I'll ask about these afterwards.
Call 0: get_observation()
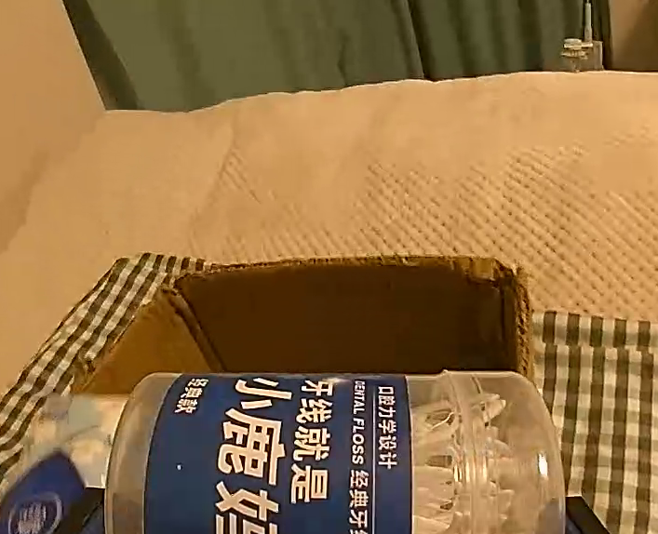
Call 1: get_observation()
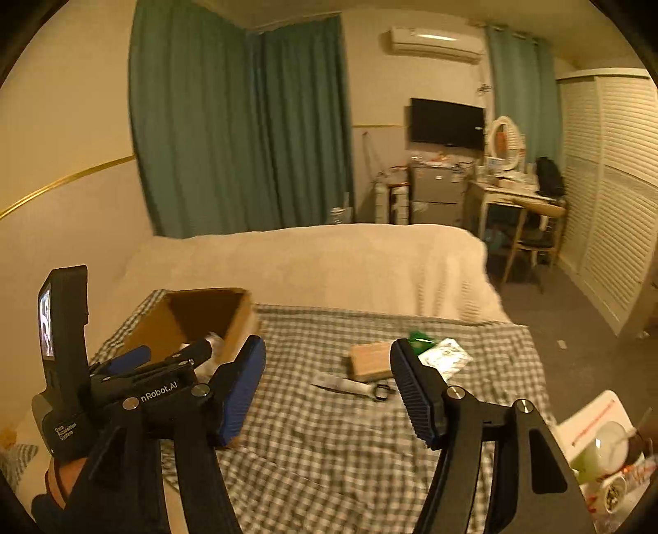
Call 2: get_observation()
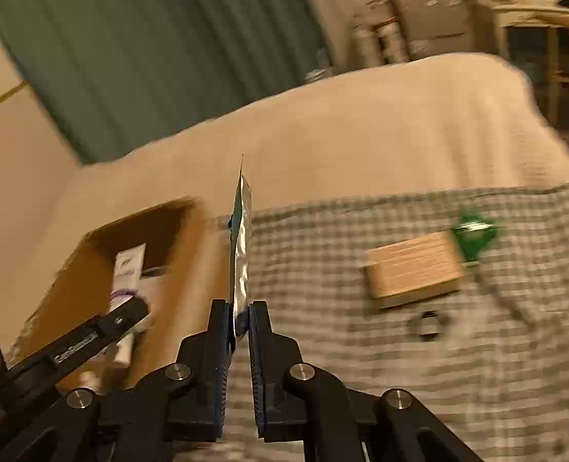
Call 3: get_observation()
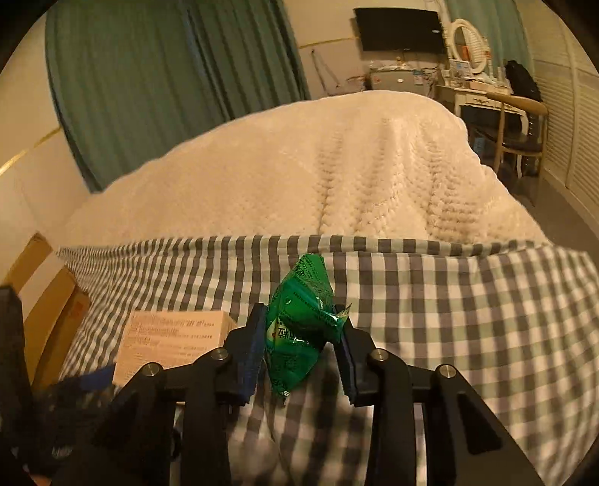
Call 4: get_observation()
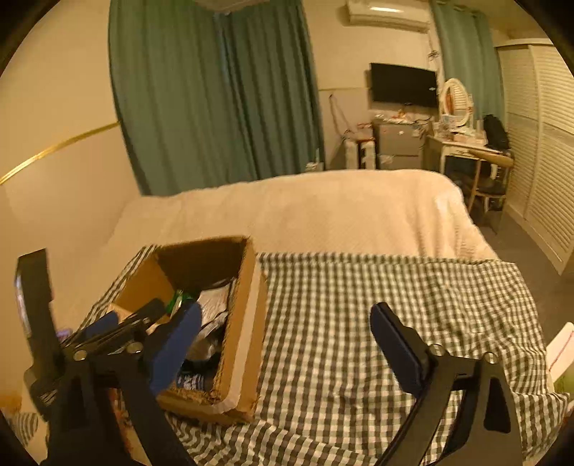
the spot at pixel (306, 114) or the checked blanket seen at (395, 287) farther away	the spot at pixel (306, 114)
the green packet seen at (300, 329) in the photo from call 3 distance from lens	104 mm
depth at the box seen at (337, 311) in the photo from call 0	318 mm
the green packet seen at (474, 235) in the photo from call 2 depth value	330 mm
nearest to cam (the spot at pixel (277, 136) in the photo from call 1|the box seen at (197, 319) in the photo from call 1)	the box seen at (197, 319) in the photo from call 1
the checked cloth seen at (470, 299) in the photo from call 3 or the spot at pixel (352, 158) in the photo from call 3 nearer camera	the checked cloth seen at (470, 299) in the photo from call 3
